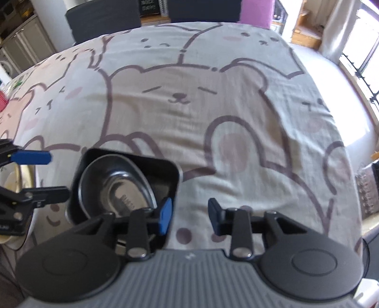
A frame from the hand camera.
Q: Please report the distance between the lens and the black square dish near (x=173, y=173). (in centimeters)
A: About 18.1 cm
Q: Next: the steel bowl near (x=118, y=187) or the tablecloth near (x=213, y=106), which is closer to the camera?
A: The steel bowl
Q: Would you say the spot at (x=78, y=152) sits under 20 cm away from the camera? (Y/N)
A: N
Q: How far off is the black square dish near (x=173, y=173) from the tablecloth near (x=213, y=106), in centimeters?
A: About 15.5 cm
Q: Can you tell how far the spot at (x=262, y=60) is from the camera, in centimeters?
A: About 34.2 cm
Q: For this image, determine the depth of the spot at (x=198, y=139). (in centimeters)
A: About 26.0 cm
